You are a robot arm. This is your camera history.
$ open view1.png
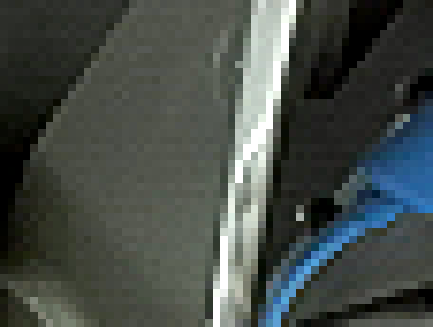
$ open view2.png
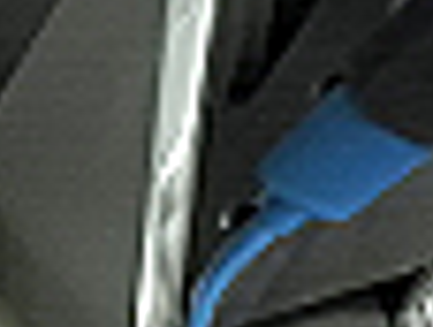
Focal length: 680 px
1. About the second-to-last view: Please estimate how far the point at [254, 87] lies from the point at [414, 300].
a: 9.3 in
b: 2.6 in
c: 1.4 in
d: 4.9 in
d: 4.9 in
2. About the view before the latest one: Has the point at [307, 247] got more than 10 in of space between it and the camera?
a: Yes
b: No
b: No
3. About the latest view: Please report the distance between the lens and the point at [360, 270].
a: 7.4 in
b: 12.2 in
a: 7.4 in
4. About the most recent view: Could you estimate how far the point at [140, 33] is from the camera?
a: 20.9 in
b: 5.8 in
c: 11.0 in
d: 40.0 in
b: 5.8 in
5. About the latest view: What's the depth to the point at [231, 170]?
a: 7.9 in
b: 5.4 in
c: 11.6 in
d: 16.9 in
b: 5.4 in
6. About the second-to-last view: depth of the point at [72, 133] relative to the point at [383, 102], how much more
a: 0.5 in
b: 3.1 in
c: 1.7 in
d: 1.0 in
d: 1.0 in
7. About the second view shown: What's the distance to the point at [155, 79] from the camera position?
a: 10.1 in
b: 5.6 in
b: 5.6 in
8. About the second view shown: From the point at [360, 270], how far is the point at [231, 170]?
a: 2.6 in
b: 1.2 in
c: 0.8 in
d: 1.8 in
a: 2.6 in
